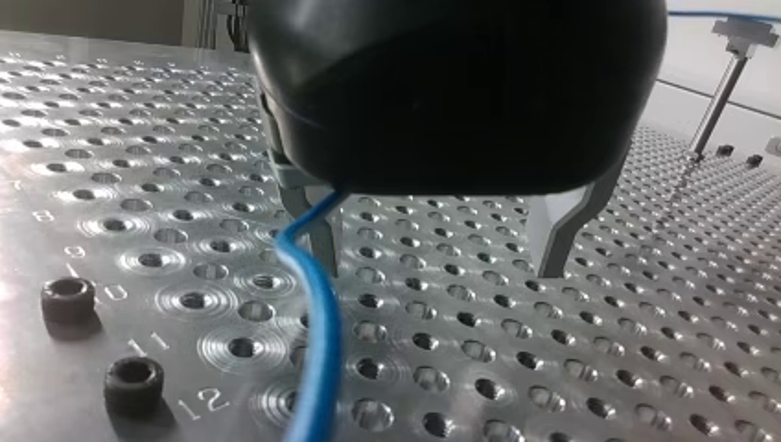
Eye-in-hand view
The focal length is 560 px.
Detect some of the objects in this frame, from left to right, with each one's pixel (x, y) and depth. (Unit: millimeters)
black socket head bolt: [69, 299], 115 mm
black socket head bolt: [133, 387], 98 mm
grey metal post: [699, 142], 493 mm

